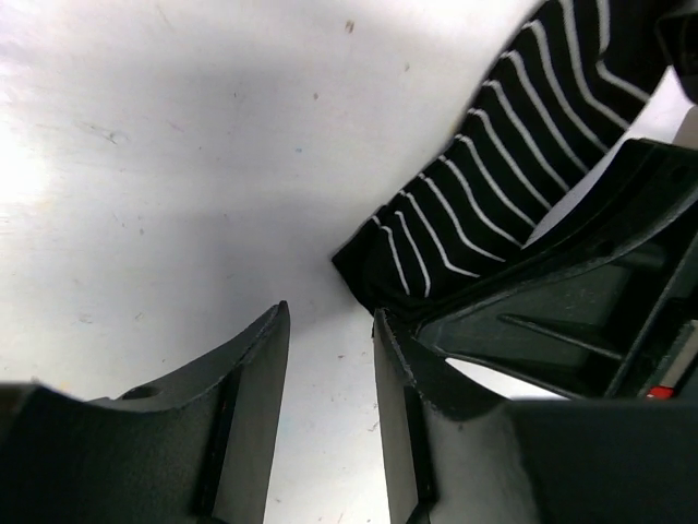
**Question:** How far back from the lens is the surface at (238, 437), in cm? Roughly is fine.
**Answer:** 8 cm.

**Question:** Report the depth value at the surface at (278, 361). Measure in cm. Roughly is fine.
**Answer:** 13 cm.

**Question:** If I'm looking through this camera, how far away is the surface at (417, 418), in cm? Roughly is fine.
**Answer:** 6 cm.

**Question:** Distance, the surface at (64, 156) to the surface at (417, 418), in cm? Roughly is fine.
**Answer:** 11 cm.

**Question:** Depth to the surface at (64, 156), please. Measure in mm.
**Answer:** 108 mm.

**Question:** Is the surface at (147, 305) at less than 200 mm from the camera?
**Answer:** Yes.

